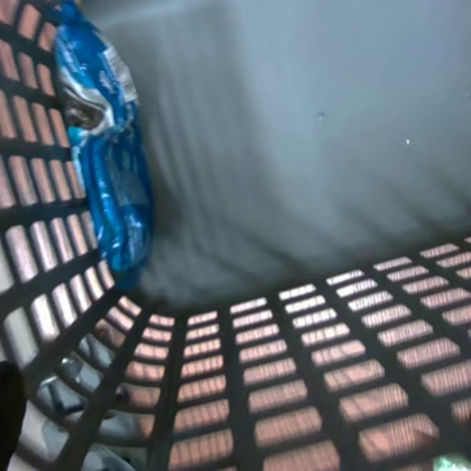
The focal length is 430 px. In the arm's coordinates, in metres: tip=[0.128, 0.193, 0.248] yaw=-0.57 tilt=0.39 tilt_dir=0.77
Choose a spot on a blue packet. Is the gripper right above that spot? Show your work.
Blue packet: at (104, 157)
Where the gripper would land: (212, 258)
Gap right in the image ≈ -0.071 m
Gap up in the image ≈ 0.070 m
Image right, in the arm's axes = (cos(yaw), sin(yaw)) = (cos(-0.57), sin(-0.57)) = (0.842, -0.540)
Image up, in the arm's axes = (-sin(yaw), cos(yaw)) = (0.540, 0.842)
Move = gap right × image right + gap up × image up = -0.071 × (0.842, -0.540) + 0.070 × (0.540, 0.842) = (-0.022, 0.097) m
Goal = tip + move = (0.128, 0.193) + (-0.022, 0.097) = (0.106, 0.290) m
Distance to move = √((-0.022)² + 0.097²) = 0.099 m
Lined up (within 0.02 m)? 0.099 ≥ 0.02, so no
